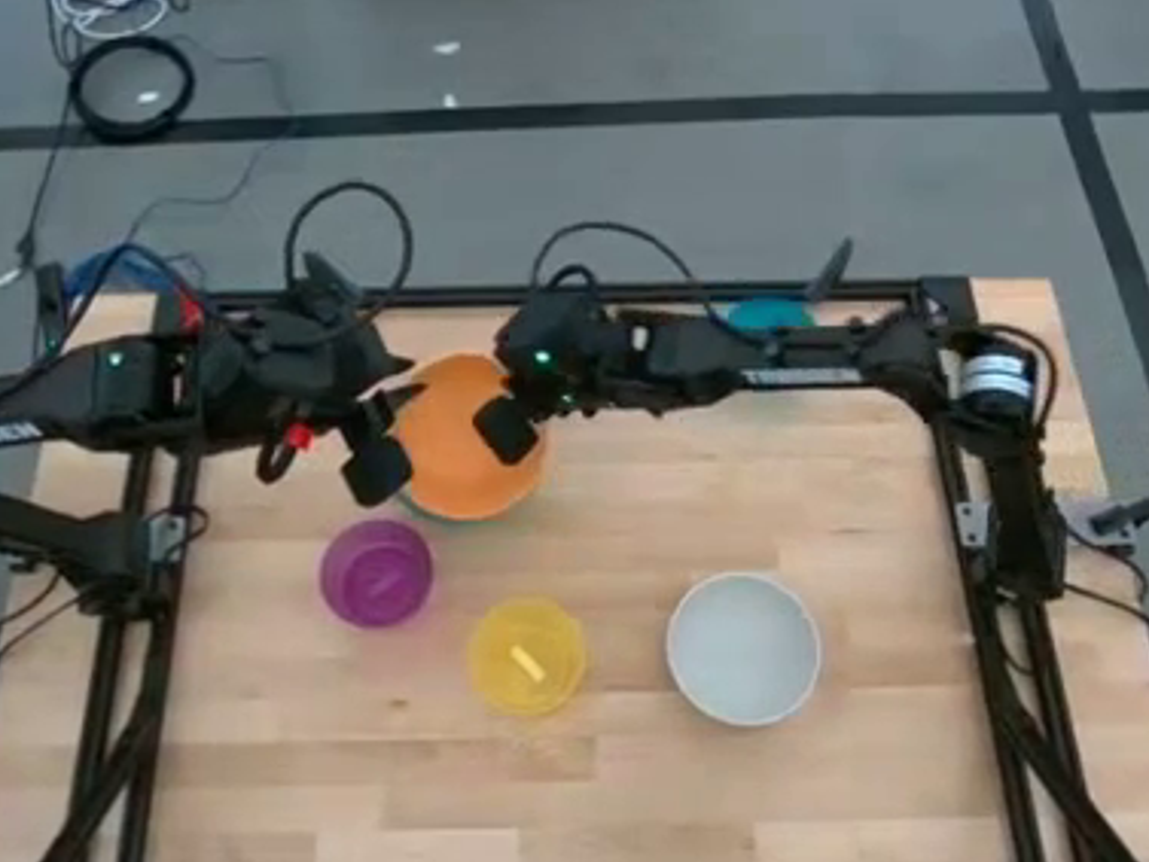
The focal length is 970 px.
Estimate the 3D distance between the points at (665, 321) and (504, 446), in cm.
20.2
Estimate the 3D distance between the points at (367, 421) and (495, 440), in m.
0.175
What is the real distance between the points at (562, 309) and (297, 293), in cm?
21.3
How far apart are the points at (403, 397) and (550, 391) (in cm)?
16.4
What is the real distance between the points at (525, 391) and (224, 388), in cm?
34.5
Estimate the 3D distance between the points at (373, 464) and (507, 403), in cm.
20.1
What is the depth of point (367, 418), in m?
0.759
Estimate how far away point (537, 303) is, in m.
0.833
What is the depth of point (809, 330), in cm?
75.7
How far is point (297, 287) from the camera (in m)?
0.774
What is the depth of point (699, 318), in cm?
80.3
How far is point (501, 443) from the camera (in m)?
0.911
